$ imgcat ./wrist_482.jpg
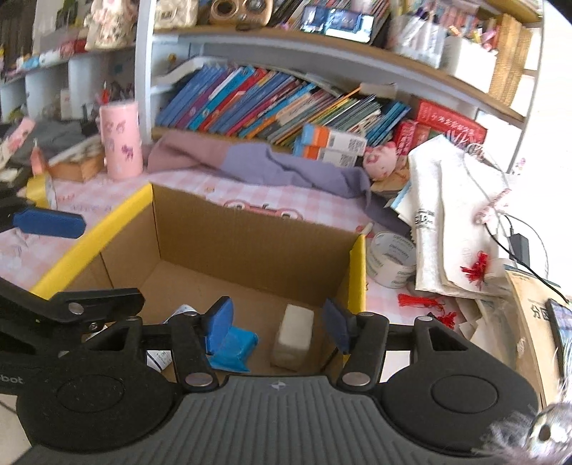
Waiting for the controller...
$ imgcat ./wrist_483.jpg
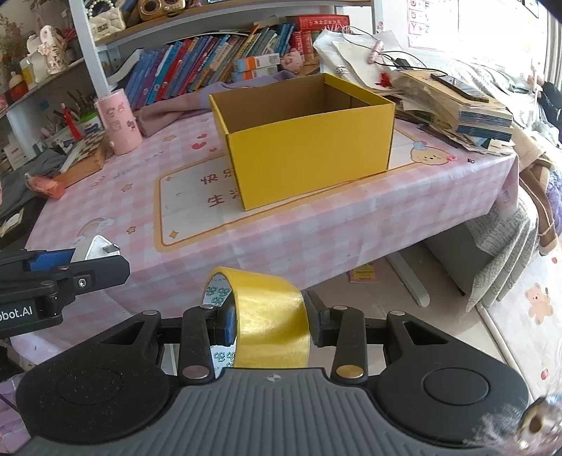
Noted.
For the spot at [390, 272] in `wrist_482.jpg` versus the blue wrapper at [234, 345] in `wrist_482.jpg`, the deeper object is the spot at [390, 272] in `wrist_482.jpg`.
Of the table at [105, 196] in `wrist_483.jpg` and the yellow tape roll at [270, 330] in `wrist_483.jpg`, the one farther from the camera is the table.
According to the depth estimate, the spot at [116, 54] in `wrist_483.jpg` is 69.2 centimetres from the camera.
